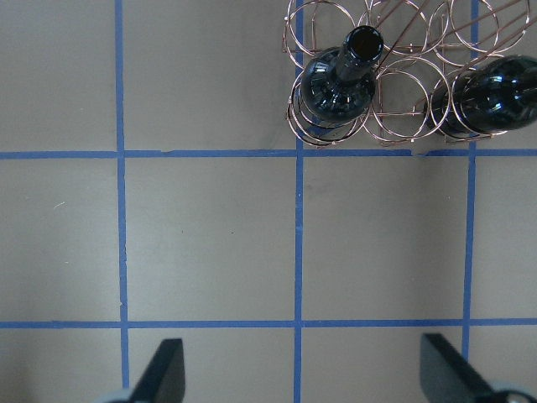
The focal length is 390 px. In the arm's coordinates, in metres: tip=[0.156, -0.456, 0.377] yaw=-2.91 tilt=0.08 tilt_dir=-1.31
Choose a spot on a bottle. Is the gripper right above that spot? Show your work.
Bottle: pixel (338, 80)
Going straight down, the gripper lands at: (280, 240)
Gap right in the picture ≈ 0.048 m
Gap up in the picture ≈ 0.161 m
Picture right, in the arm's axes = (cos(yaw), sin(yaw)) = (cos(-2.91), sin(-2.91)) = (-0.973, -0.230)
Picture up, in the arm's axes = (-sin(yaw), cos(yaw)) = (0.230, -0.973)
Move = gap right × picture right + gap up × picture up = 0.048 × (-0.973, -0.230) + 0.161 × (0.230, -0.973) = (-0.010, -0.168) m
New position = tip + move = (0.156, -0.456) + (-0.010, -0.168) = (0.146, -0.624) m
Distance to move = √((-0.010)² + (-0.168)²) = 0.168 m
Lined up (within 0.02 m)? 0.168 ≥ 0.02, so no
